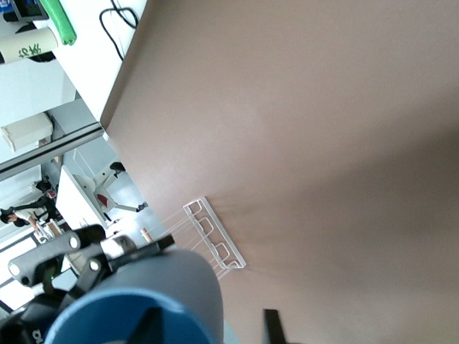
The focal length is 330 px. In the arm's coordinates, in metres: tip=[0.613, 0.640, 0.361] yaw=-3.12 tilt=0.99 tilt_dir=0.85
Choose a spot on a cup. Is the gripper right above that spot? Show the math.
Cup: pixel (191, 286)
Spot straight below the gripper: (217, 322)
Offset right in the picture ≈ -0.017 m
Offset up in the picture ≈ 0.016 m
Picture right, in the arm's axes = (cos(yaw), sin(yaw)) = (cos(-3.12), sin(-3.12)) = (-1.000, -0.022)
Picture up, in the arm's axes = (-sin(yaw), cos(yaw)) = (0.022, -1.000)
Move = offset right × picture right + offset up × picture up = -0.017 × (-1.000, -0.022) + 0.016 × (0.022, -1.000) = (0.017, -0.016) m
Target = tip + move = (0.613, 0.640) + (0.017, -0.016) = (0.630, 0.624) m
Distance to move = √(0.017² + (-0.016)²) = 0.023 m
Lined up (within 0.02 m)? 0.023 ≥ 0.02, so no
